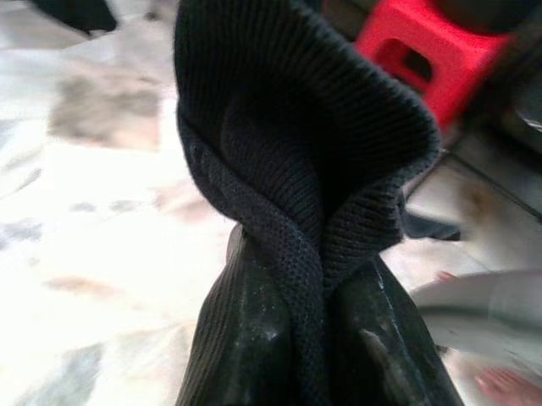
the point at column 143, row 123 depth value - 1010 millimeters
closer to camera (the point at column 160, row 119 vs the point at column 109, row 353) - The point at column 109, row 353
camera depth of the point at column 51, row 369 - 698 millimeters
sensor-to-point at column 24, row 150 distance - 910 millimeters
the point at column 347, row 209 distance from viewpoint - 60 millimeters
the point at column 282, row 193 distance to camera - 63 millimeters
